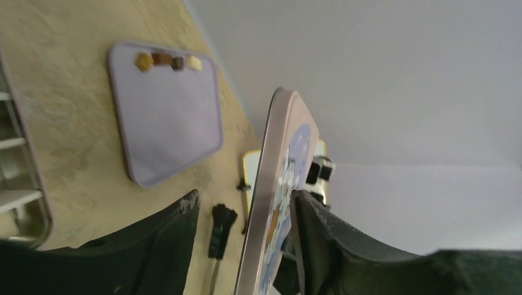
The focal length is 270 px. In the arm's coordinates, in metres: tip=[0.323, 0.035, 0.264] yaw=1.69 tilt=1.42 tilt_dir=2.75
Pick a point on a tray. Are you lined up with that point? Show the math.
Tray: pixel (166, 117)
Spot straight below the gripper: (5, 196)
Gap right in the image ≈ 0.234 m
Gap up in the image ≈ 0.148 m
Image right, in the arm's axes = (cos(yaw), sin(yaw)) = (cos(1.69), sin(1.69)) = (-0.119, 0.993)
Image up, in the arm's axes = (-sin(yaw), cos(yaw)) = (-0.993, -0.119)
Move = gap right × image right + gap up × image up = 0.234 × (-0.119, 0.993) + 0.148 × (-0.993, -0.119) = (-0.175, 0.215) m
Target = tip + move = (0.323, 0.035) + (-0.175, 0.215) = (0.148, 0.250) m
Length of the move = √((-0.175)² + 0.215²) = 0.277 m
Lined up (within 0.02 m)? 0.277 ≥ 0.02, so no
